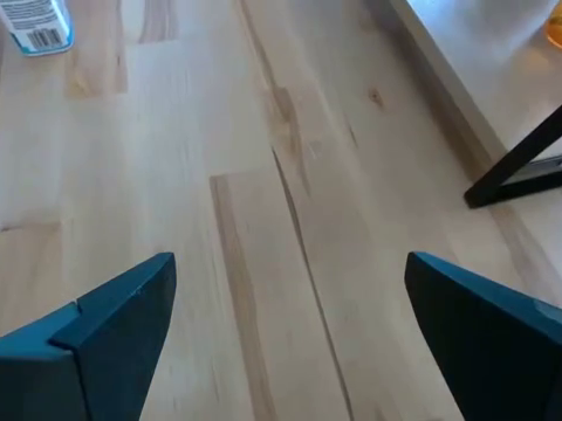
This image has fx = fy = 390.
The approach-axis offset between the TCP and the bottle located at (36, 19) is 19 cm.
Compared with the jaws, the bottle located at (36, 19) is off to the left.
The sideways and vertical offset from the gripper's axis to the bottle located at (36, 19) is 17 cm left and 9 cm up.
